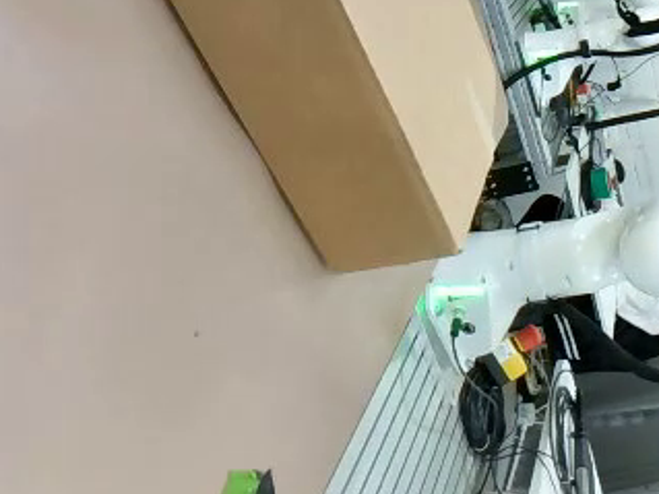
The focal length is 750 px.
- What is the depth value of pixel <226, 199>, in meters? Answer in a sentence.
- That's 0.457 m.
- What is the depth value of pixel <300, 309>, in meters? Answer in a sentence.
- That's 0.518 m.
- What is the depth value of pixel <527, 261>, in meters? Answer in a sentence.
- That's 1.004 m.
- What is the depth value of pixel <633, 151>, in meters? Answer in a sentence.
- That's 3.514 m.
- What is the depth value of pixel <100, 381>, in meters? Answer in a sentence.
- That's 0.345 m.
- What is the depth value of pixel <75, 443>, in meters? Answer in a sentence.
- That's 0.325 m.
